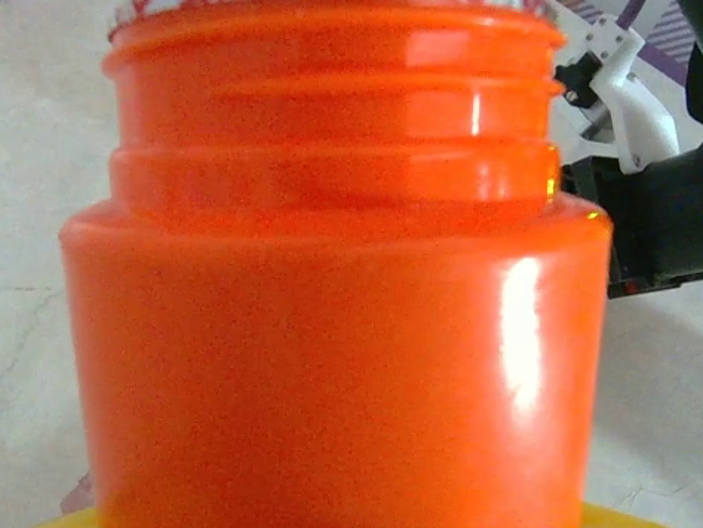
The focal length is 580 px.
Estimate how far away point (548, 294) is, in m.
0.052
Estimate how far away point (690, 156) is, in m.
0.256
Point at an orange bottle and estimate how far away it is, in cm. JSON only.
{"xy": [338, 316], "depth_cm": 4.8}
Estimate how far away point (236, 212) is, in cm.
5.2
